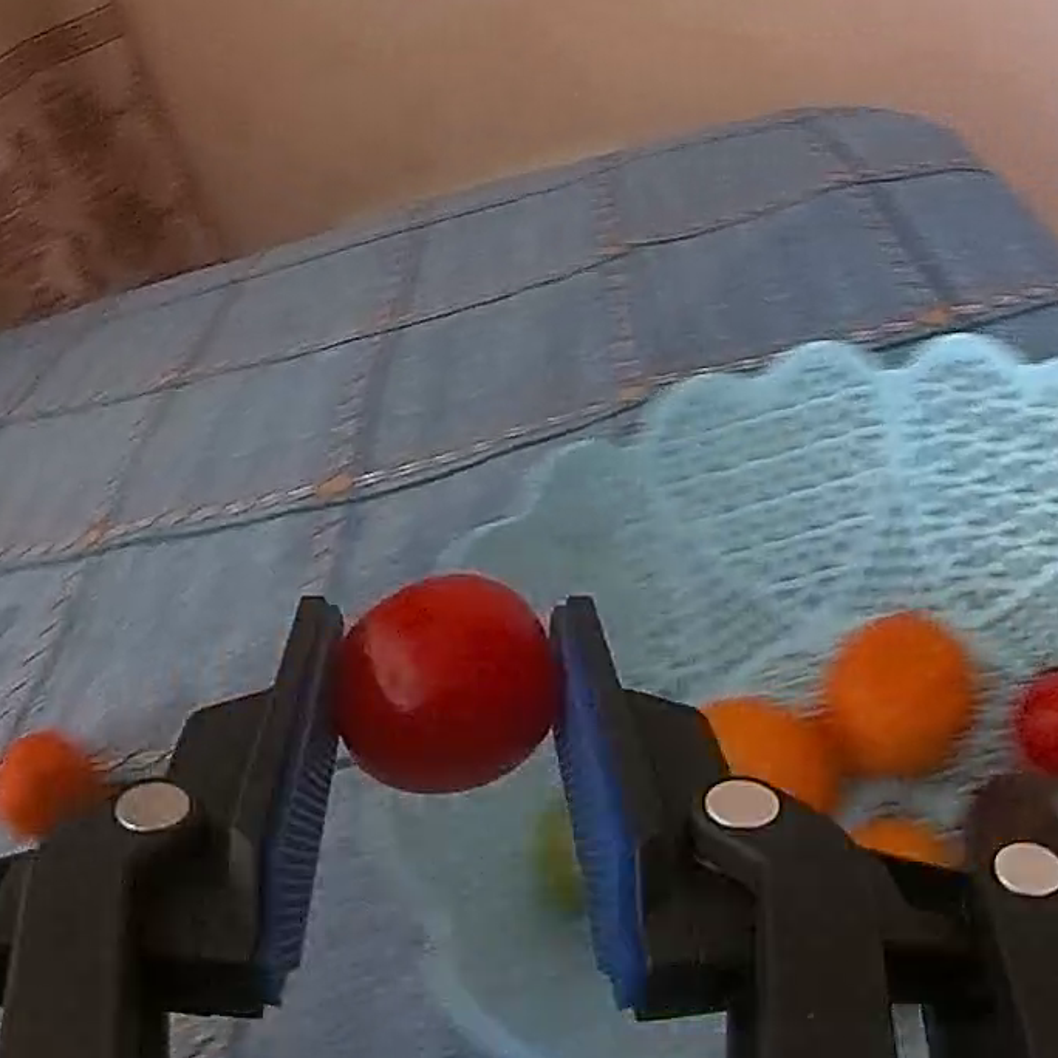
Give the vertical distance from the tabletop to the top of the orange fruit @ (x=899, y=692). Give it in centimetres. It reaches 4.1cm.
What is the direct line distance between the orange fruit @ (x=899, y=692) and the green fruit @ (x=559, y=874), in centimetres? About 8.5cm.
